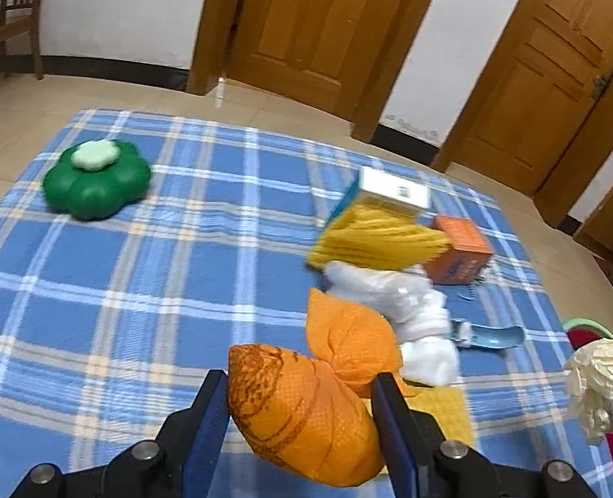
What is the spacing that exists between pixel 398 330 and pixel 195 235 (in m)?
0.16

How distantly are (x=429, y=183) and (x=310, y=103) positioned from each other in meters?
1.70

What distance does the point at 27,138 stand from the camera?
117.7cm

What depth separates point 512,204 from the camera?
195.4 cm

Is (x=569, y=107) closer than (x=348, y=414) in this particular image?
No

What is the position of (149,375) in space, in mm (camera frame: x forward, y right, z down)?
(185, -89, 70)

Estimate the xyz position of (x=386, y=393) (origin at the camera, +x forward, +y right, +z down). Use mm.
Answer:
(102, 24, 43)

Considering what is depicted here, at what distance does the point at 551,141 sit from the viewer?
1.88 meters

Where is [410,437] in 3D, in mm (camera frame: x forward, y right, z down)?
(79, 26, 46)

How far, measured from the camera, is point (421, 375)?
20.4 cm

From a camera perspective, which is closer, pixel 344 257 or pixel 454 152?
pixel 344 257

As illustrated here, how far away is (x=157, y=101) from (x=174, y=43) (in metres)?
0.32

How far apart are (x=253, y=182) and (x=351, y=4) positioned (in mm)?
1734

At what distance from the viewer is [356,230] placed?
234 millimetres

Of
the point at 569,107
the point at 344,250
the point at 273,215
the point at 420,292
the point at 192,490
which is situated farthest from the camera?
the point at 569,107

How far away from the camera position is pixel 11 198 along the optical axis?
0.24m

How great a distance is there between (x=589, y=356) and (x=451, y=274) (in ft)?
0.51

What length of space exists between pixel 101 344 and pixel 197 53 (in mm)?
1800

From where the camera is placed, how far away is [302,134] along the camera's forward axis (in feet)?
5.58

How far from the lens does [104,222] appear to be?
0.831 ft

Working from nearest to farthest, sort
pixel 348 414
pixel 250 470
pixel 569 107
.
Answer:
1. pixel 348 414
2. pixel 250 470
3. pixel 569 107

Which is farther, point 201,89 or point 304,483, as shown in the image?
point 201,89

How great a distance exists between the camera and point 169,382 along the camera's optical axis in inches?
7.33
